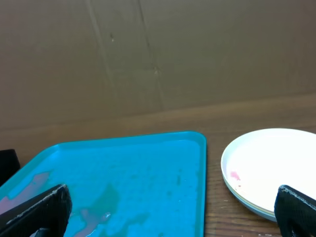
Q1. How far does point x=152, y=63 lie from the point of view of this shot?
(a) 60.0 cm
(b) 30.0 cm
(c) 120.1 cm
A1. (a) 60.0 cm

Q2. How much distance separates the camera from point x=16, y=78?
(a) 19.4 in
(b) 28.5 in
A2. (b) 28.5 in

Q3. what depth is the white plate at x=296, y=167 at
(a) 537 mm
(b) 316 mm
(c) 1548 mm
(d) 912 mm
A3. (b) 316 mm

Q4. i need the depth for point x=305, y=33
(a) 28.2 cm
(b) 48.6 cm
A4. (b) 48.6 cm

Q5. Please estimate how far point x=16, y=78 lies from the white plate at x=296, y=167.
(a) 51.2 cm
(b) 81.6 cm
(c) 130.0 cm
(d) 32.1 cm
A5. (b) 81.6 cm

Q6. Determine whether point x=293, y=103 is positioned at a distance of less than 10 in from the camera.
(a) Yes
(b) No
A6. (b) No

